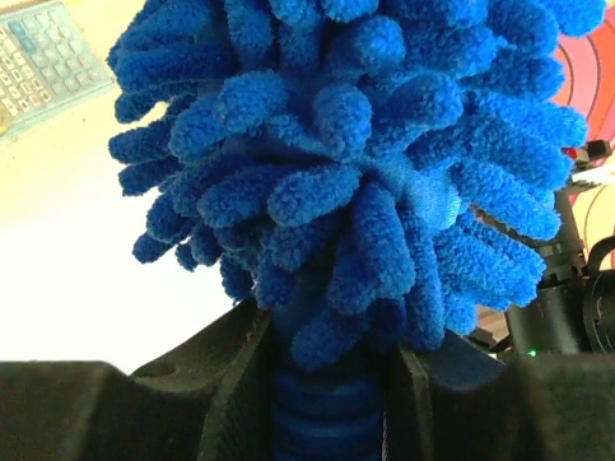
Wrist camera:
What's the z-distance of the spot at pixel <126, 288> from the camera? 42.7 cm
Which is the far one, the spot at pixel <56, 147> or the spot at pixel <287, 5>? the spot at pixel <56, 147>
Give me the range from the camera to the spot at pixel <404, 270>. 8.6 cm
The spot at pixel <149, 297> is how far from the camera? 43.7 cm
Given the spot at pixel <163, 358> and the spot at pixel <31, 50>, return the one farther from the camera. the spot at pixel <31, 50>
Using depth, how far is the spot at pixel <163, 358> from the spot at pixel <126, 288>? 36.6 cm
